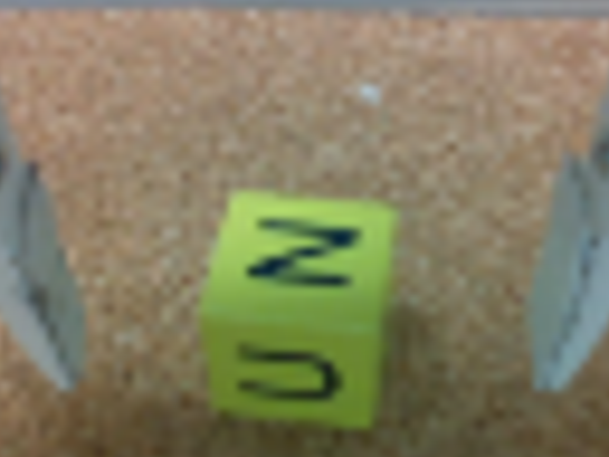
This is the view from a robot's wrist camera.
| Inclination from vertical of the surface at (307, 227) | 90° |
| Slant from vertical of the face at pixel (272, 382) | 2° |
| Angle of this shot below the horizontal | 46° |
